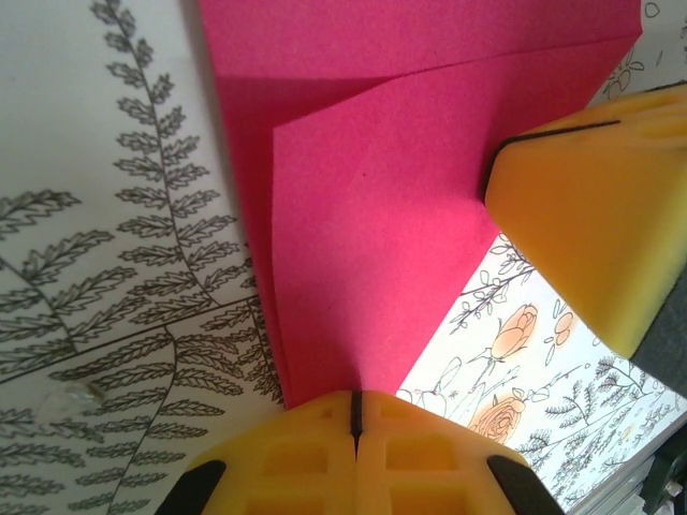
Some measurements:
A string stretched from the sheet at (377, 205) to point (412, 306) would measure 2.7 cm.
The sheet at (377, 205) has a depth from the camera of 7.5 cm.
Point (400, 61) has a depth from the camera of 6.7 cm.
